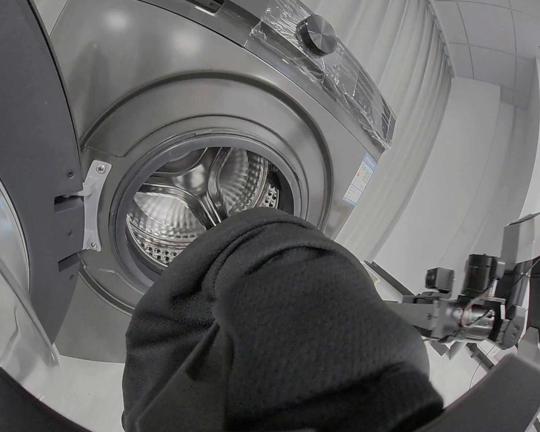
**Question:** For the spot at 131,184 and the spot at 227,178, whose distance to the camera is larger?
**Answer:** the spot at 227,178

**Question:** For the spot at 128,272 and the spot at 396,227, whose distance to the camera is larger?
**Answer:** the spot at 396,227

**Question:** For the spot at 235,90 and the spot at 345,163, whose distance to the camera is larger?
**Answer:** the spot at 345,163

**Question:** Looking at this photo, what's the depth of the spot at 96,116?
**Answer:** roughly 137 millimeters

**Question:** In the actual world, the spot at 96,116 is how far from the spot at 235,90?
**Answer:** roughly 164 millimeters

